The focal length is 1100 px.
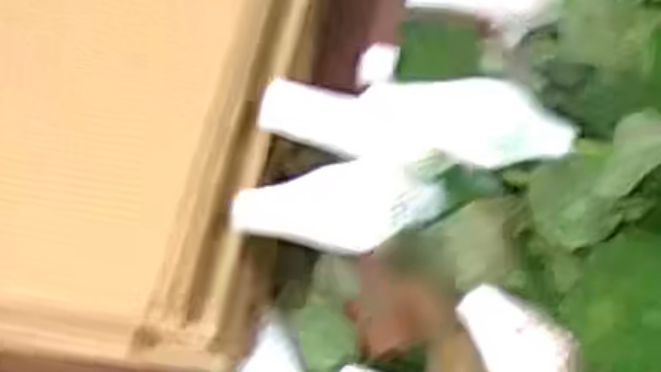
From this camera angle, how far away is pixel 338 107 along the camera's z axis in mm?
441

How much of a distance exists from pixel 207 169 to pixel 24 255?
0.214m

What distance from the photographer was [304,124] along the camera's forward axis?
1.459 feet

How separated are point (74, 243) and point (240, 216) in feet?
0.731

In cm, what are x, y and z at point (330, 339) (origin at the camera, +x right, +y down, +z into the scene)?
(0.0, 6.8, 48.4)

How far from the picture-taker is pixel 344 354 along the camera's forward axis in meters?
0.479

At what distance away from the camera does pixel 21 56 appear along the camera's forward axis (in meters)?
0.598

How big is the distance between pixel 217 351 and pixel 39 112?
23.4 cm

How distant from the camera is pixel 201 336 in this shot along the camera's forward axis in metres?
0.422

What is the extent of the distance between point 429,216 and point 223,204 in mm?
82

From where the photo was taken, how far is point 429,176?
1.410 feet

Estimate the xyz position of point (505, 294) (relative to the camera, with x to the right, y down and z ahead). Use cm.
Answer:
(6.7, 4.2, 41.8)

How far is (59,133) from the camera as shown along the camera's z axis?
61.5 centimetres

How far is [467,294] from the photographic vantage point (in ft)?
1.384

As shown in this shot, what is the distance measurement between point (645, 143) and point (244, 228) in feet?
0.507

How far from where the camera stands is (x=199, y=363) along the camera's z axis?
432 millimetres

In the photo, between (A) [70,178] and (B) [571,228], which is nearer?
(B) [571,228]

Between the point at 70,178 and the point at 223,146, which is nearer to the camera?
the point at 223,146

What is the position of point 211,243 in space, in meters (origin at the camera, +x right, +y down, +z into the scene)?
(-0.046, 0.022, 0.427)

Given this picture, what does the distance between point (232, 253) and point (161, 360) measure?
0.050 m
